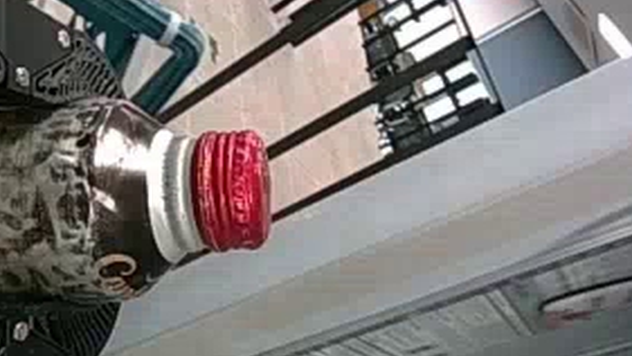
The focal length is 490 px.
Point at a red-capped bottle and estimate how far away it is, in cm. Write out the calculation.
Location: (39, 203)
Endpoints: (69, 107), (75, 301)
Apparent size = sqrt((75 - 69)^2 + (301 - 107)^2) = 194 px
Actual size: about 5.7 cm
Depth = focal length * actual size / apparent size = 490 * 5.7 / 194 = 14.4 cm
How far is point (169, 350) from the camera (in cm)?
31.9
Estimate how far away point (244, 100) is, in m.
1.947
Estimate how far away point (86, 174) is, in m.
0.136
